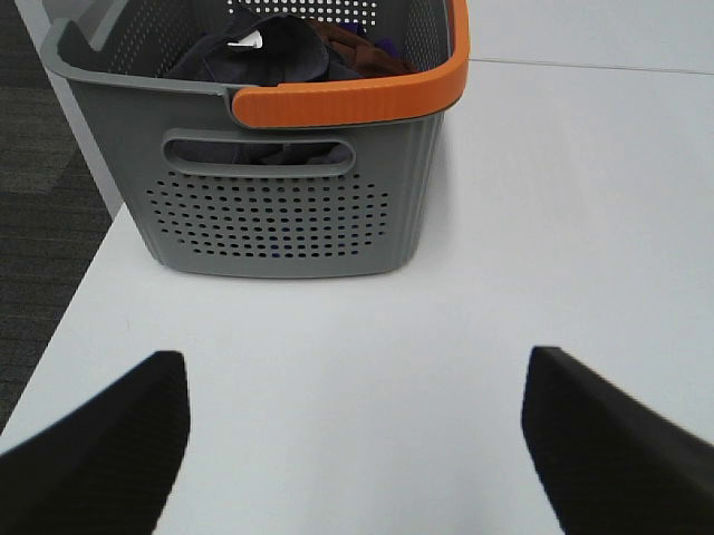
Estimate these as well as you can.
How far back from the lens is the brown garment seen at (357, 47) (cm)? Just the number.

57.7

How much distance separates the camera from the spot at pixel (148, 329) (cm)? Just the number.

42.6

How far back from the lens is the dark charcoal towel seen at (262, 54) (cm)? Just the number.

53.1

Distance from the dark charcoal towel seen at (262, 54) to the brown garment seen at (357, 47) (cm)? Just the number.

10.5

what depth is the grey perforated basket seen at (280, 213) at
Answer in cm. Just the number.

39.0

What depth does the camera see the spot at pixel (305, 347) at (cm)? Just the number.

41.6

Give the range difference of the spot at pixel (473, 27) relative to the spot at pixel (51, 437). Answer in cm. Just the number.

68.6

